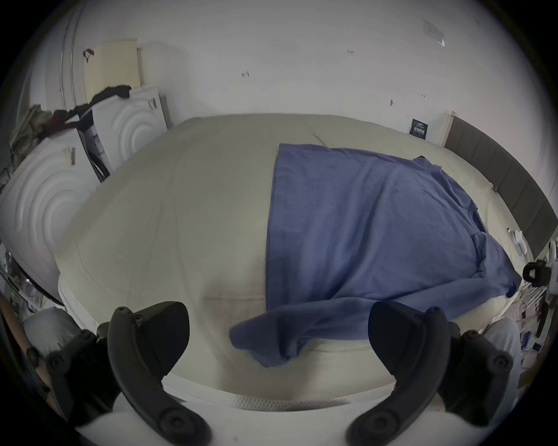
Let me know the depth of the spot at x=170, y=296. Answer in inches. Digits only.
6.5
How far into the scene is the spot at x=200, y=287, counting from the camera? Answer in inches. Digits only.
6.9
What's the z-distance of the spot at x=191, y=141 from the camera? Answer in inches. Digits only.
20.2
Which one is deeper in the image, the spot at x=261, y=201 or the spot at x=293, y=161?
spot at x=293, y=161
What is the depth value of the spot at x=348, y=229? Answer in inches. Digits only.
9.1
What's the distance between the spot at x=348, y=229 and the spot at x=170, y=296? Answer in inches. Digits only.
10.2
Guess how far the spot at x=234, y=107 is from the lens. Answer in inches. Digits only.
35.3
